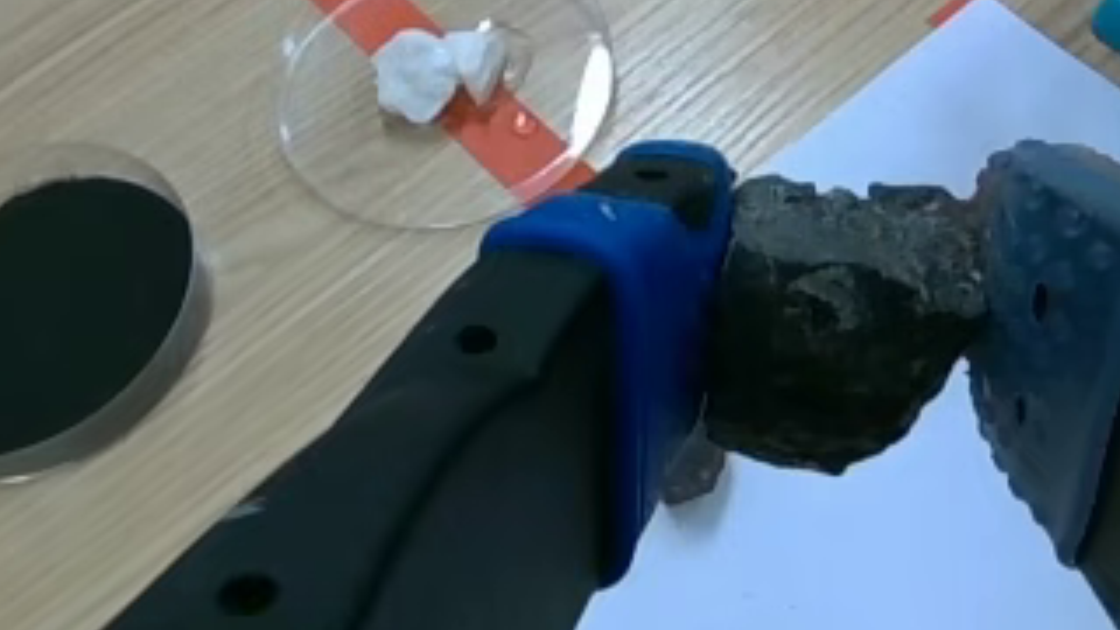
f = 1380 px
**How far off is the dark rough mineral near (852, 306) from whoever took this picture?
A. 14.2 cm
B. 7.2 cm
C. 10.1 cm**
A

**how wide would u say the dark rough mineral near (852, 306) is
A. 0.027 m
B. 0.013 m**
A

